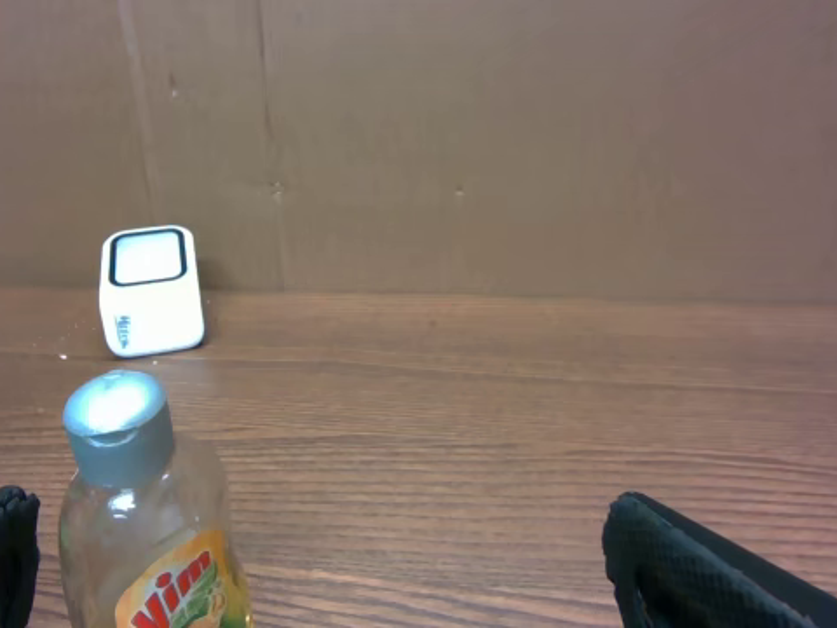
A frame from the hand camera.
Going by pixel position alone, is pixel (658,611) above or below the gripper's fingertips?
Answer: below
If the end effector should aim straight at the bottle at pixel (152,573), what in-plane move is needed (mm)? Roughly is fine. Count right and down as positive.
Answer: -58, 78
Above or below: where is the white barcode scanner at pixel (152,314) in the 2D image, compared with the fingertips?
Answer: above
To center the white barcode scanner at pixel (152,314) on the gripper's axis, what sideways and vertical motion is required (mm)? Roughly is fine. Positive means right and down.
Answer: -168, 143
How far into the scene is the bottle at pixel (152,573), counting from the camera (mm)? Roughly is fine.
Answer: 178
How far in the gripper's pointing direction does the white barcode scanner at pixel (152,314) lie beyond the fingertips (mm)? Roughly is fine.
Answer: 391
